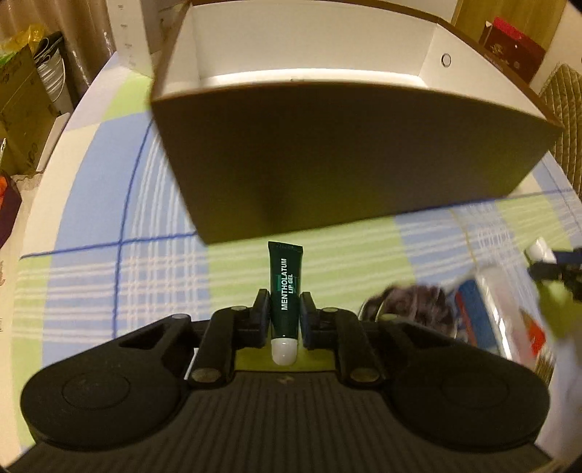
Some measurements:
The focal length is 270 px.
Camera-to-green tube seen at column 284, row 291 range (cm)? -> around 13.1 centimetres
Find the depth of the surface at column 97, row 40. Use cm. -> around 82.9 centimetres
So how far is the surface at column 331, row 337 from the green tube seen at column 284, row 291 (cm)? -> around 4.2 centimetres
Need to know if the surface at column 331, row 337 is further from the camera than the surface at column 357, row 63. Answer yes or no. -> no
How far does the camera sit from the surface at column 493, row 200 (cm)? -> around 23.3 centimetres
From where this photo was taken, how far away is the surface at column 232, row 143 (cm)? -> around 11.2 centimetres
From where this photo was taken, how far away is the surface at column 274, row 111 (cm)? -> around 10.2 centimetres
